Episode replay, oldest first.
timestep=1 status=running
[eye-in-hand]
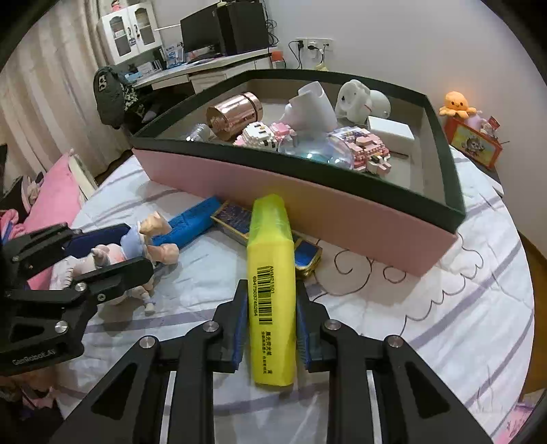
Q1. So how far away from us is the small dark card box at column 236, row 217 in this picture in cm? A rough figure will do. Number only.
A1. 14

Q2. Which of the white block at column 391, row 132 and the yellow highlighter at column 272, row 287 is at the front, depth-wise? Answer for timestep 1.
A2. yellow highlighter

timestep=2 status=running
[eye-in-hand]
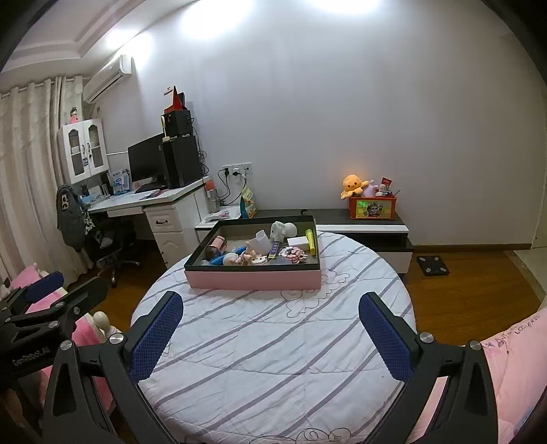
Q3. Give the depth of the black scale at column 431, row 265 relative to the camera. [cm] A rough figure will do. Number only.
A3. 130

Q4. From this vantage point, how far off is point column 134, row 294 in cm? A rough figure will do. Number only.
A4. 146

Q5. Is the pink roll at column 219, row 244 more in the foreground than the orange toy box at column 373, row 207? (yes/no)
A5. yes

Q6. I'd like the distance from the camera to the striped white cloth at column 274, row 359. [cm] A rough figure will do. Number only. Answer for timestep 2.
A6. 26

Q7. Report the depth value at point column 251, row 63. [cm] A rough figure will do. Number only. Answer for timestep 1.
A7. 91

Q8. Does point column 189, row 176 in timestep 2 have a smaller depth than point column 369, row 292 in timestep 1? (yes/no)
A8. no

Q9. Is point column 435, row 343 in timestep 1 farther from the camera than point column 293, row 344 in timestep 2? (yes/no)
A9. no

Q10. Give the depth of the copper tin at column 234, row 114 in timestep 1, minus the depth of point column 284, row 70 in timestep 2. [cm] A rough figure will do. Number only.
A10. -98

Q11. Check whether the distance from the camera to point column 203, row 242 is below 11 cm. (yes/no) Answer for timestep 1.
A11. no

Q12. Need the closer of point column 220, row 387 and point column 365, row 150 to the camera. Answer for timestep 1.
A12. point column 220, row 387

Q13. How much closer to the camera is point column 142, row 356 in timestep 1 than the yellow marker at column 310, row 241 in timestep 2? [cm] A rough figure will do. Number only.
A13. 45

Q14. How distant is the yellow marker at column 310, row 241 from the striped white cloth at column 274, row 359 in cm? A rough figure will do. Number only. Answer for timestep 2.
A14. 30

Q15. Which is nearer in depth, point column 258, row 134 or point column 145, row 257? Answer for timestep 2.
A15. point column 258, row 134

